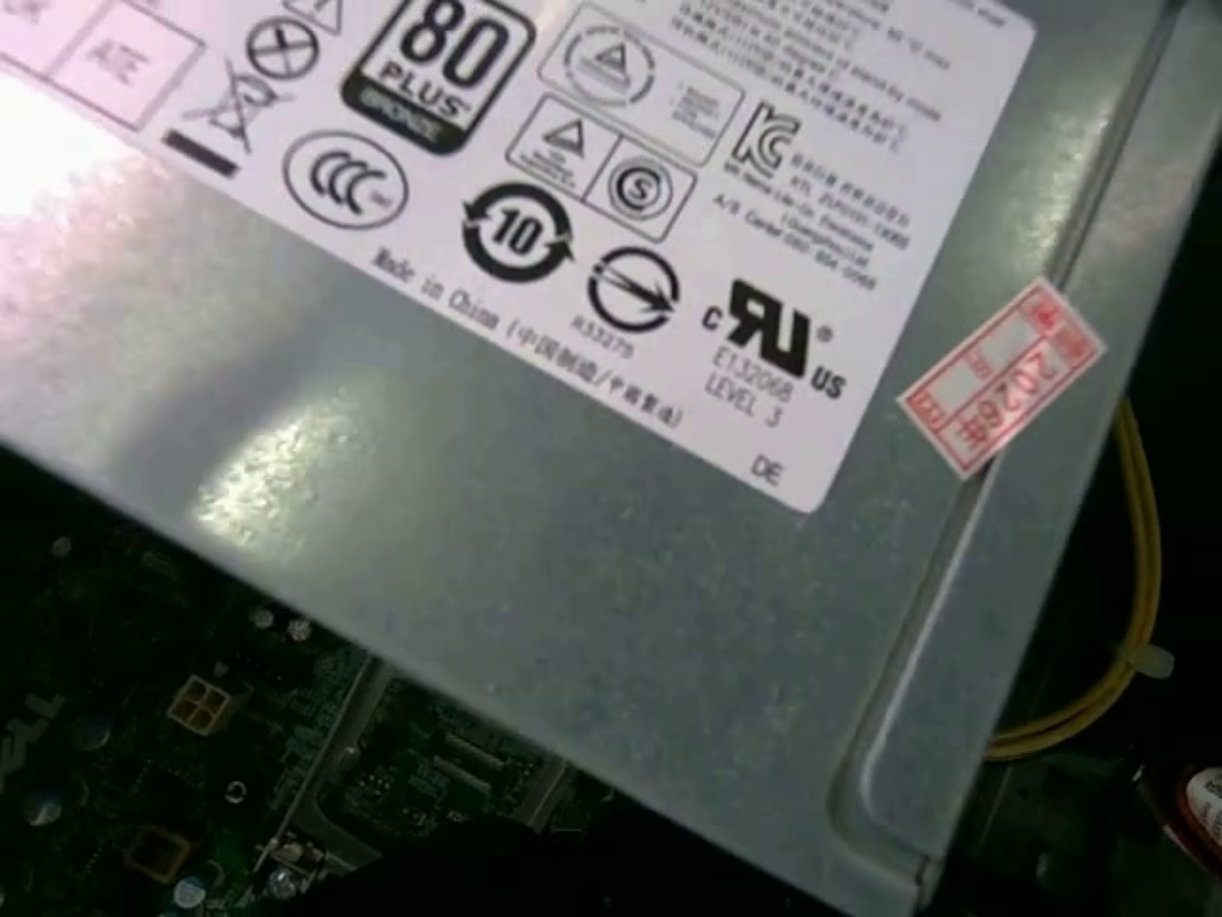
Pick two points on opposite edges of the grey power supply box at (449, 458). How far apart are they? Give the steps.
Real size: about 6.7 cm
Opposite edges: (31, 458), (1096, 458)
Size in pixels = 1096 - 31 = 1065 px
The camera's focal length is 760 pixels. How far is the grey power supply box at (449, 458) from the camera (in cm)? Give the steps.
Depth = focal length * real size / size in pixels = 760 * 6.7 / 1065 = 4.8 cm
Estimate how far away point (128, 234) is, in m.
0.045
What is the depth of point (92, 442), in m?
0.043
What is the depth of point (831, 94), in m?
0.053
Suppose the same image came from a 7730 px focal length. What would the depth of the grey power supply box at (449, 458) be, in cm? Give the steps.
Depth = focal length * real size / size in pixels = 7730 * 6.7 / 1065 = 48.6 cm
